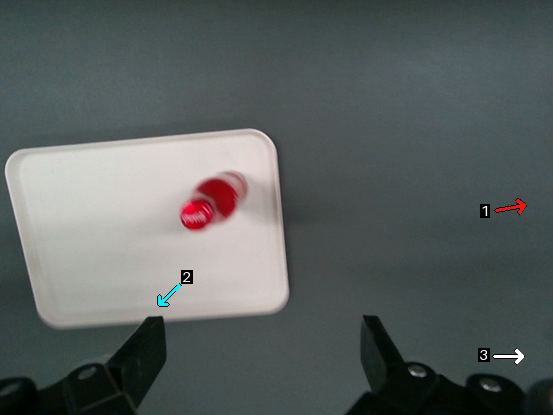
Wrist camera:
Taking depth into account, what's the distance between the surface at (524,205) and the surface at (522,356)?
24.6 centimetres.

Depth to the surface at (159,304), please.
50.0 centimetres.

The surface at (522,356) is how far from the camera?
52.5 centimetres.

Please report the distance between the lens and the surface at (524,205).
48.1 centimetres.

